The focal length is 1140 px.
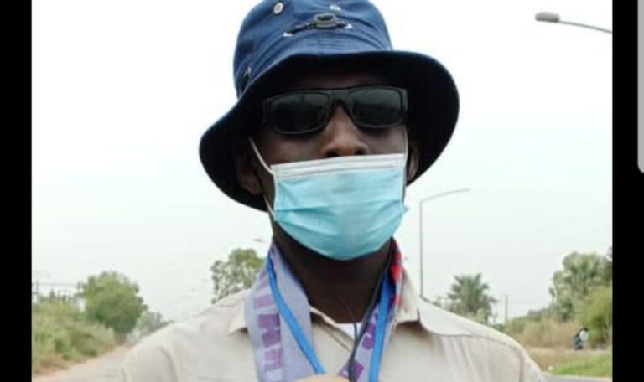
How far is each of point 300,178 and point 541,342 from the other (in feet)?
124

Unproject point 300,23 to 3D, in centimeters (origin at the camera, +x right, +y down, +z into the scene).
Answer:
(-5, -36, 246)

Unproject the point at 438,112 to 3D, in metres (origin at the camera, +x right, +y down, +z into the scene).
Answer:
(0.27, -0.18, 2.64)

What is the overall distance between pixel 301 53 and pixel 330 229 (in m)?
0.37

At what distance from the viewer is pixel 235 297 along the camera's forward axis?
8.09ft

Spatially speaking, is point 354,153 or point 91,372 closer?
point 354,153

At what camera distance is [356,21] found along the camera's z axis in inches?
98.2

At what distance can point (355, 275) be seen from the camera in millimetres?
2414

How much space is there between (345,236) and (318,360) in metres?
0.27

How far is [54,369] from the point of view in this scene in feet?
99.7

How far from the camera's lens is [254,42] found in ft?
8.23

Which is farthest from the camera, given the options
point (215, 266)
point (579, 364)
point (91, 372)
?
point (579, 364)

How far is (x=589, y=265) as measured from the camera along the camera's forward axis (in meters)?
55.3

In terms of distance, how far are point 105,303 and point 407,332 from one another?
36.9m

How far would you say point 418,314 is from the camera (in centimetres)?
242

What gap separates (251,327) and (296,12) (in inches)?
27.2

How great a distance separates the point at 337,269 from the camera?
2.41 m

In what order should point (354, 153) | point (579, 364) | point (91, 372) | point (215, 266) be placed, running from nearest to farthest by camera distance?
point (354, 153) < point (215, 266) < point (91, 372) < point (579, 364)

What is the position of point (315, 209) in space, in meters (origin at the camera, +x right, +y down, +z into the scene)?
(-0.01, 0.04, 2.42)

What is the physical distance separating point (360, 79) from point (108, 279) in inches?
1479

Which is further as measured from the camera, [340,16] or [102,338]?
[102,338]

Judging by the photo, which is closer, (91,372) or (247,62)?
(247,62)

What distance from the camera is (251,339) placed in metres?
2.30
